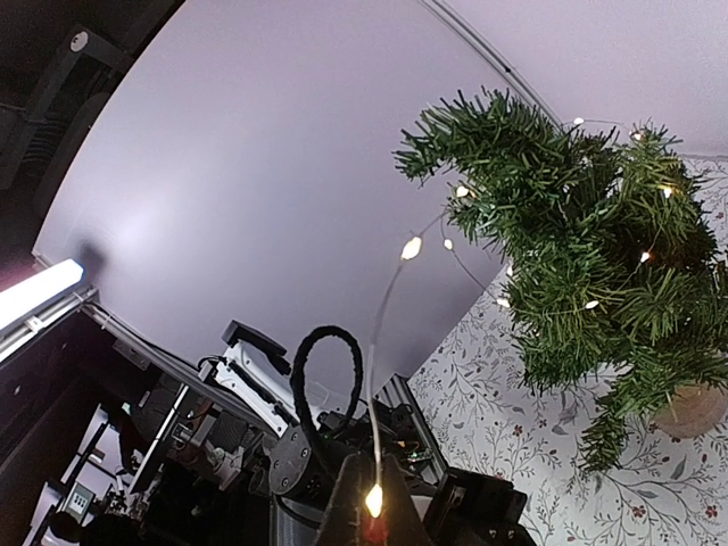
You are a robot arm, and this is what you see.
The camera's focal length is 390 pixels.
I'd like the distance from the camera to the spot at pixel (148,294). 785 mm
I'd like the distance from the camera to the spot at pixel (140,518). 2452 mm
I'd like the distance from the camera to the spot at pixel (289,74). 724 mm
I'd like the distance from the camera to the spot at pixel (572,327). 189 mm
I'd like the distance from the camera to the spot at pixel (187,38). 659 mm
